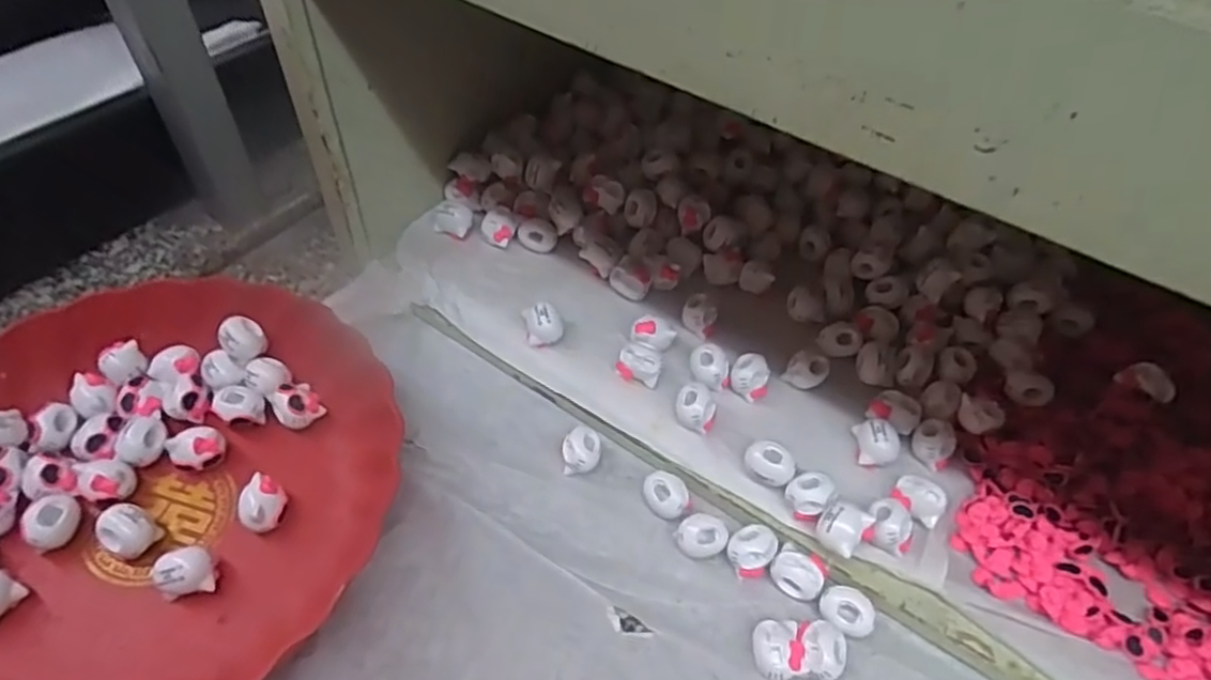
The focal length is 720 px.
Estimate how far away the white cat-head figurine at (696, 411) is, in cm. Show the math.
Endpoints: (695, 382), (696, 432)
True size ≈ 2.7 cm
Apparent size = √((696 − 695)² + (432 − 382)²) = 50 px
Distance from the camera = focal length × true size ÷ apparent size = 720 × 2.7 ÷ 50 = 38.9 cm
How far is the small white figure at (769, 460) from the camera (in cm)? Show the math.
Endpoints: (744, 463), (795, 463)
True size ≈ 2.7 cm
Apparent size = 795 − 744 = 51 px
Distance from the camera = focal length × true size ÷ apparent size = 720 × 2.7 ÷ 51 = 38.1 cm
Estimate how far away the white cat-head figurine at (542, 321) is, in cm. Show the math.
Endpoints: (542, 301), (542, 347)
True size ≈ 2.7 cm
Apparent size = 347 − 301 = 46 px
Distance from the camera = focal length × true size ÷ apparent size = 720 × 2.7 ÷ 46 = 42.3 cm
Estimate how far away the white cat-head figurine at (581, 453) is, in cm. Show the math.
Endpoints: (579, 424), (579, 474)
True size ≈ 2.7 cm
Apparent size = 474 − 424 = 50 px
Distance from the camera = focal length × true size ÷ apparent size = 720 × 2.7 ÷ 50 = 38.9 cm
